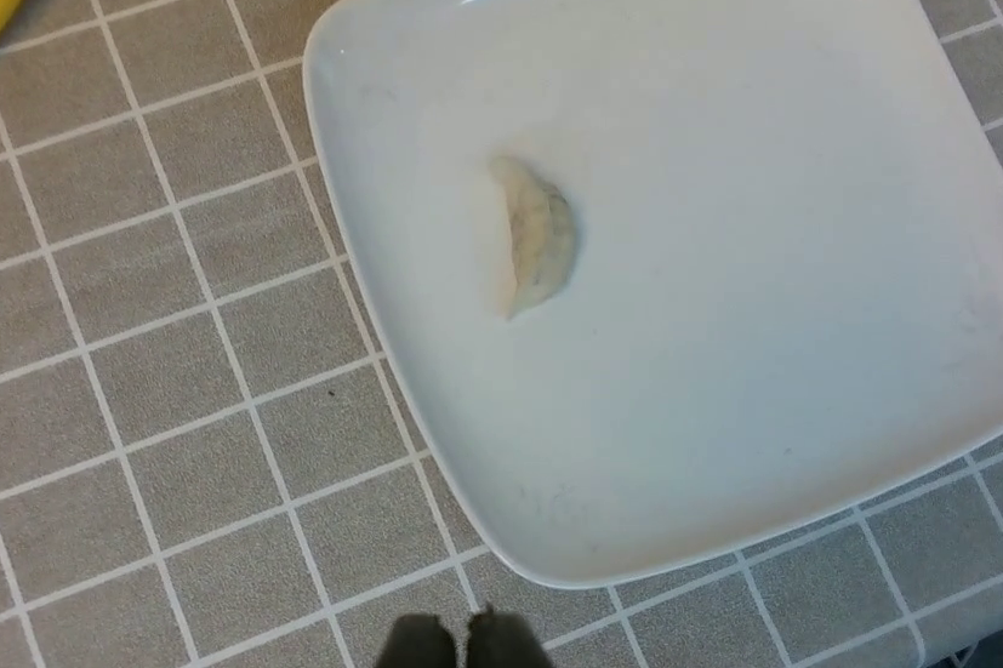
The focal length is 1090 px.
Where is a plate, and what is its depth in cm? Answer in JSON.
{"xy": [799, 334], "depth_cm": 40.4}
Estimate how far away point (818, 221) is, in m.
0.41
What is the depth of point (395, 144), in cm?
40.3
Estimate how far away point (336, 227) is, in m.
0.40
